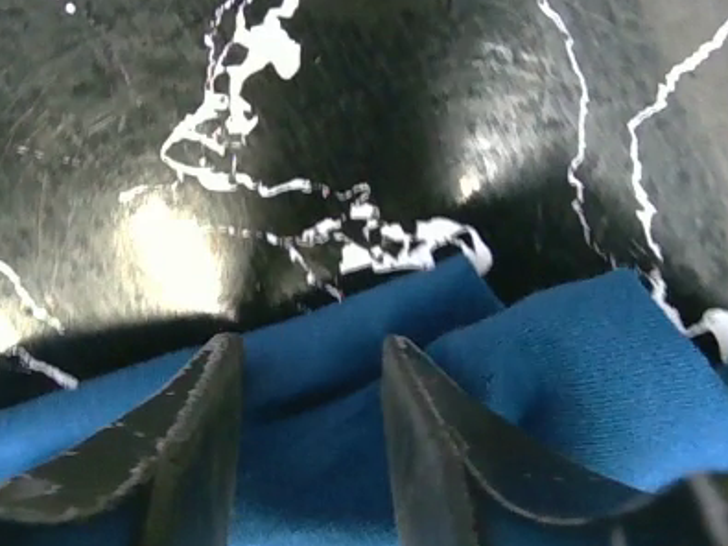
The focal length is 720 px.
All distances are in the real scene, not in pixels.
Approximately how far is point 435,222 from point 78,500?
0.10 metres

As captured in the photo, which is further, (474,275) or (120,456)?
(474,275)

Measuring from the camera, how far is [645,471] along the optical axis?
13.9cm

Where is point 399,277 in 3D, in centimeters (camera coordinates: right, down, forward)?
(0.7, 0.1, 15.4)

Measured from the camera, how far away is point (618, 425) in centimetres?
13.8

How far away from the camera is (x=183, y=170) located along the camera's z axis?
0.14 meters

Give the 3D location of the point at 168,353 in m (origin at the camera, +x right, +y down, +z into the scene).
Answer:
(-0.044, 0.018, 0.161)

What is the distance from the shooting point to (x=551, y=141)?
142mm

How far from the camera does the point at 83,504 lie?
0.215 feet

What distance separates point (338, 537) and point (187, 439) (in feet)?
0.22

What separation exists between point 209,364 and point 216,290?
0.04 meters

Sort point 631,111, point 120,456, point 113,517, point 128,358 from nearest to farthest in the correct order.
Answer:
point 113,517, point 120,456, point 631,111, point 128,358

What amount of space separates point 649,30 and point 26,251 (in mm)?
132

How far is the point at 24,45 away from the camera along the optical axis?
132 mm

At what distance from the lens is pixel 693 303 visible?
0.519 ft

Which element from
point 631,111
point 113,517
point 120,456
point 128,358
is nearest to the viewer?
point 113,517

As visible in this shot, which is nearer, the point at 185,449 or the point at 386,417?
the point at 185,449

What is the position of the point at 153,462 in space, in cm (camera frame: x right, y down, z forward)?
(-2.4, 2.2, 8.2)

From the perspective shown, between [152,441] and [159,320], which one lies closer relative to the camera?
[152,441]

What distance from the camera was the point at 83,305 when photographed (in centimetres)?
15.6

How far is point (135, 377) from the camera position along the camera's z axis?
0.15m

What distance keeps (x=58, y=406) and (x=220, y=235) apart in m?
0.05

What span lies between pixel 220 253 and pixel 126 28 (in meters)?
0.05
